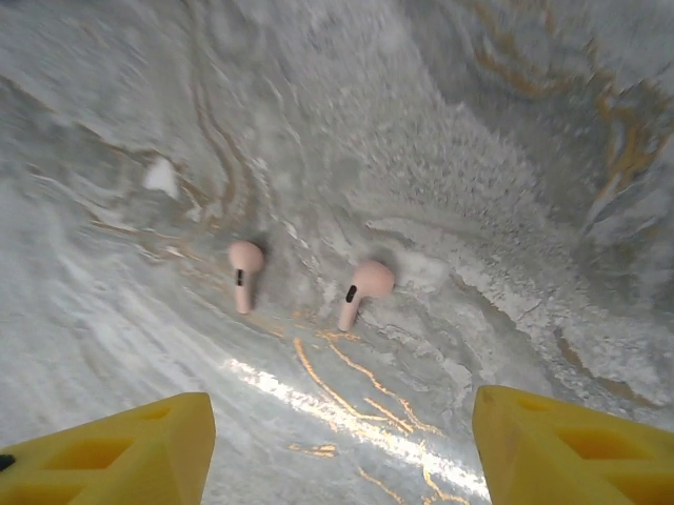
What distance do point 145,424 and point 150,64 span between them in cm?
19.1

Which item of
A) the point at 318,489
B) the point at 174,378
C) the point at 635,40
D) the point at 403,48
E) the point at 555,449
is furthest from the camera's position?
the point at 174,378

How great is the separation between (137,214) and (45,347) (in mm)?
106

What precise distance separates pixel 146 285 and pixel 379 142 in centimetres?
13.8

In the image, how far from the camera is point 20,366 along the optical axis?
24.9cm

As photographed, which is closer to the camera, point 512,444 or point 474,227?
point 512,444

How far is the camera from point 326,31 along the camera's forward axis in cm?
17.2

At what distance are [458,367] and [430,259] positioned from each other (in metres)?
0.043

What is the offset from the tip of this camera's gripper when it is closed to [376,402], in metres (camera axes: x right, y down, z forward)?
(0.015, 0.027, 0.078)

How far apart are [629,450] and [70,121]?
0.898 feet

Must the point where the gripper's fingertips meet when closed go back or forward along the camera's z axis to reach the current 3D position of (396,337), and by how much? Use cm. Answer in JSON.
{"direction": "forward", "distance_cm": 7.4}

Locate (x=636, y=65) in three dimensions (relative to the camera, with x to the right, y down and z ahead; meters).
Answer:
(0.099, -0.062, 0.135)

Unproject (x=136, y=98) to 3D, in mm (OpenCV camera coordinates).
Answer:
(-103, -79, 209)

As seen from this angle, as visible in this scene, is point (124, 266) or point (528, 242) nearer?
point (528, 242)

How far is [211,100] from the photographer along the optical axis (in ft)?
0.634

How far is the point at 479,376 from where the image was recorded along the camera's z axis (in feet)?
0.513

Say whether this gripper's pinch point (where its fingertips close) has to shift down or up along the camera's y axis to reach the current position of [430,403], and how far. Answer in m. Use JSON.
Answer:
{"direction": "down", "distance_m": 0.025}

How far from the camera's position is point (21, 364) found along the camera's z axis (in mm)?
248

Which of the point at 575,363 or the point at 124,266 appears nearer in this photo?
the point at 575,363

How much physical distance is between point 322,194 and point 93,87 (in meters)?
0.147

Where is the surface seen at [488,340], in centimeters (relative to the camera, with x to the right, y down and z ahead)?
(5.7, 3.3, 15.5)

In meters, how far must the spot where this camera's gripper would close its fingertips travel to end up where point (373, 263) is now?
0.076

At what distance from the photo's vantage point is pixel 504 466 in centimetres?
7.8

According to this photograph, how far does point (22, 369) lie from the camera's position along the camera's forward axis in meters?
0.248

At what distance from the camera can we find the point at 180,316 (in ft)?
0.671

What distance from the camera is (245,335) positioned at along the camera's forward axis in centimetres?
19.2

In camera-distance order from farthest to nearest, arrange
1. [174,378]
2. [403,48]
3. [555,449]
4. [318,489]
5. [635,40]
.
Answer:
[174,378]
[318,489]
[403,48]
[635,40]
[555,449]
